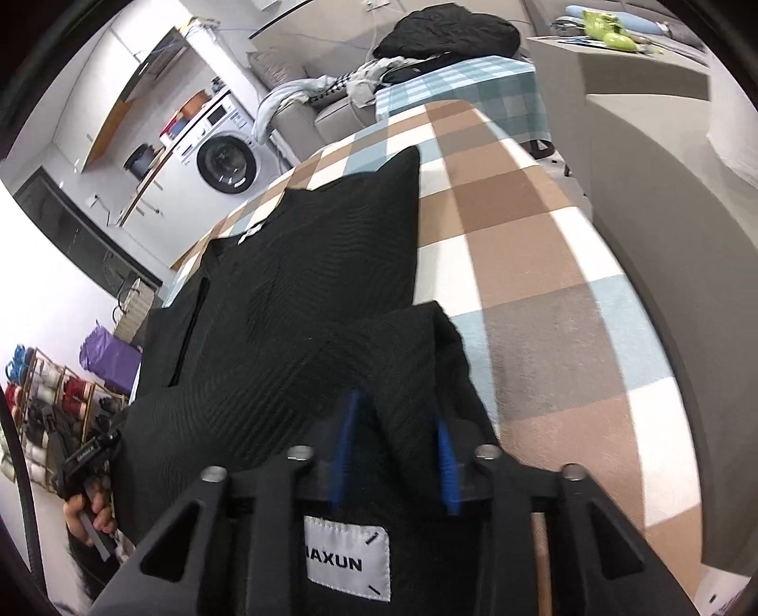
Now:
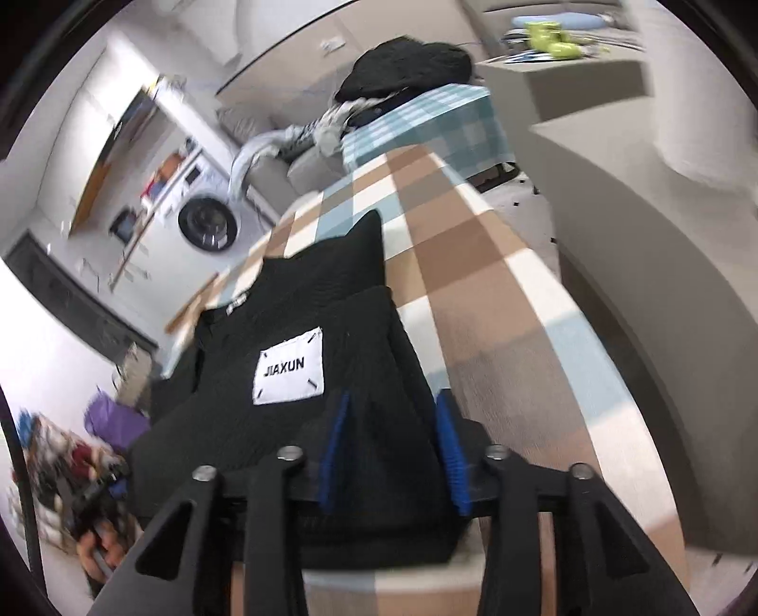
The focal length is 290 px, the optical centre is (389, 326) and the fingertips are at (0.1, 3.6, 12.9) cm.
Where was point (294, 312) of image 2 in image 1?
[315, 238]
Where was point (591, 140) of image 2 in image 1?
[647, 118]
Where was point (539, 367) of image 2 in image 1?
[580, 323]
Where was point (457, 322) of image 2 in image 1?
[496, 266]
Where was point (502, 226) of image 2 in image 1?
[549, 182]
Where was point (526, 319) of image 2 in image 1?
[569, 273]
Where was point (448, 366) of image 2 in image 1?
[484, 307]
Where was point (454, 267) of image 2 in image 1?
[495, 212]
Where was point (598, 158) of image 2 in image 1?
[654, 135]
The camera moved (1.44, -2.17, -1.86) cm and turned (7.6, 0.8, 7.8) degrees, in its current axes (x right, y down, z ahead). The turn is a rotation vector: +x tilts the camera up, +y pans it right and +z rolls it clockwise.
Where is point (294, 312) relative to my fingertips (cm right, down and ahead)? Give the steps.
Same point in image 1: (315, 238)
Lens distortion: too large to triangulate
Estimated depth ~ 29.3 cm
Right of the camera ~ -9.9 cm
Down from the camera ~ -1.5 cm
From the fingertips = (right, down, depth) - fingertips = (-9.9, -1.5, 29.3) - (0.1, 3.6, 12.9) = (-10.0, -5.1, 16.4) cm
Is that point where the fingertips would close? no
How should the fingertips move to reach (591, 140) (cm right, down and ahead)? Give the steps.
Same point in image 1: (647, 118)
Lens distortion: too large to triangulate
Estimated depth ~ 14.8 cm
Right of the camera ~ 15.7 cm
Down from the camera ~ -14.5 cm
From the fingertips = (right, down, depth) - fingertips = (15.7, -14.5, 14.8) - (0.1, 3.6, 12.9) = (15.6, -18.1, 1.9) cm
Is that point where the fingertips would close? no
